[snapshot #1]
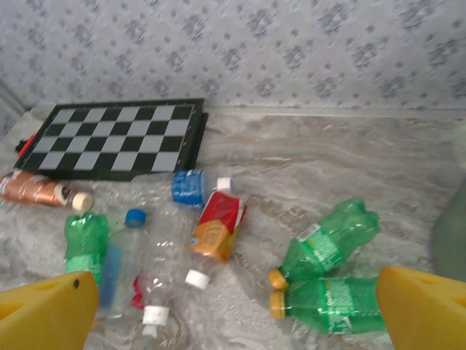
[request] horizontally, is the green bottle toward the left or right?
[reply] right
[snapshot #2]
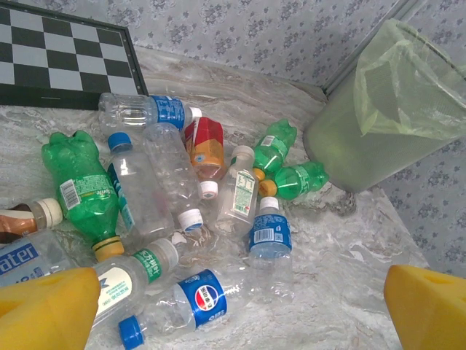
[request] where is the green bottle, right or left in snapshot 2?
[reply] left
